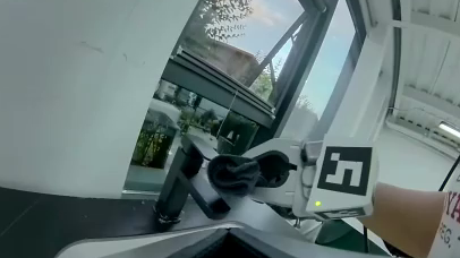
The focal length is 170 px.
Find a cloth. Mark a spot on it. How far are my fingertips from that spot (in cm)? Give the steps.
Where the fingertips would meet: pixel (238, 224), depth ~ 11.0 cm
Cloth: pixel (232, 174), depth ~ 20.9 cm
Ahead = object depth - fingertip depth = 20.9 - 11.0 = 9.9 cm
Right of the fingertips ~ -0.1 cm
Down from the fingertips ~ -1.7 cm
Distance = sqrt(ahead**2 + right**2 + down**2) = sqrt(9.9**2 + (-0.1)**2 + (-1.7)**2) = 10.0 cm
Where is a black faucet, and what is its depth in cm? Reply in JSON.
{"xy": [185, 182], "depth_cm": 29.0}
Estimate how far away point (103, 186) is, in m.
0.310
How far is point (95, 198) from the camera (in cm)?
28.4
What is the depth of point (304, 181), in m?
0.197
